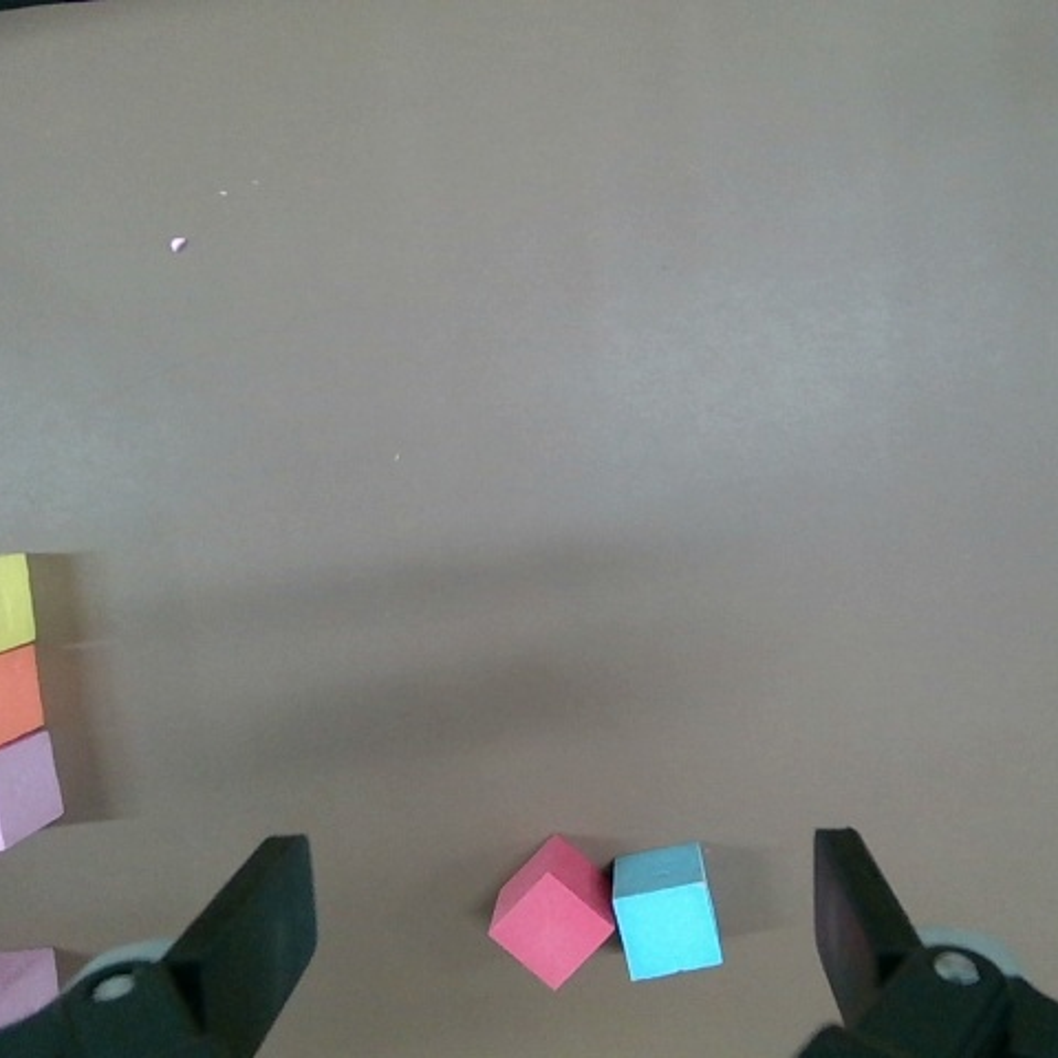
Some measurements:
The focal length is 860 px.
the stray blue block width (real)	6.5cm
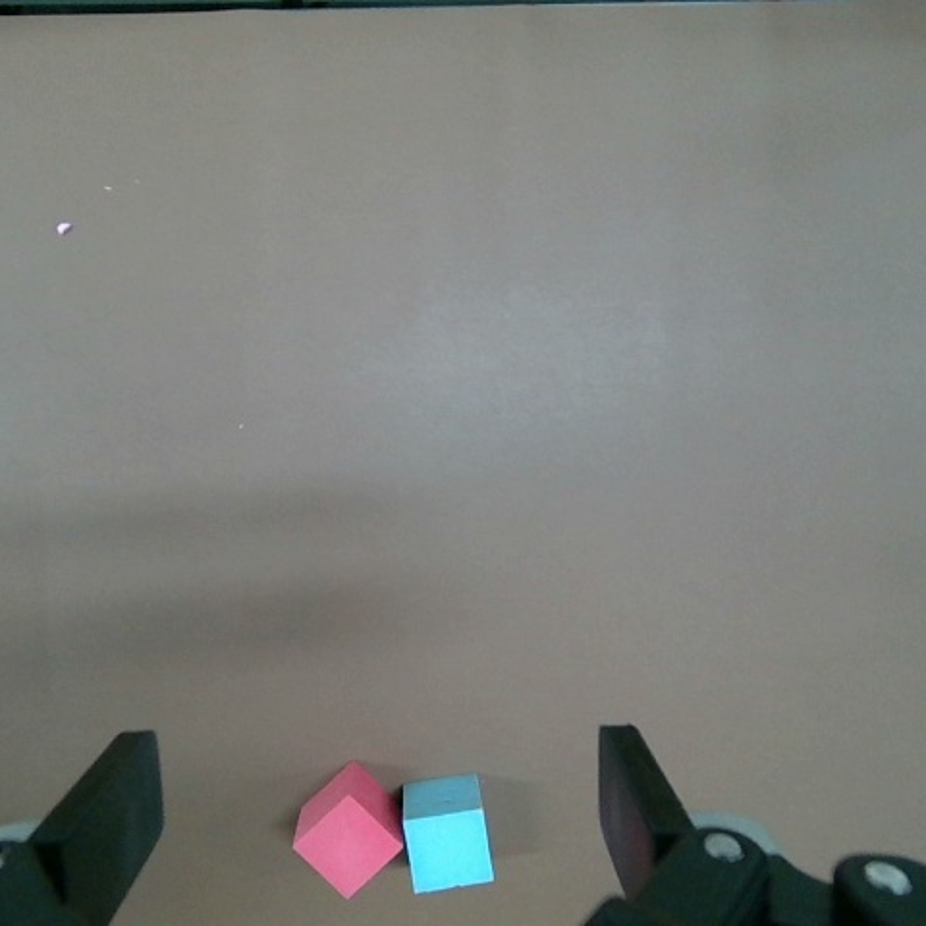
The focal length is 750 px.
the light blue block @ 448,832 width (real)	6.1cm
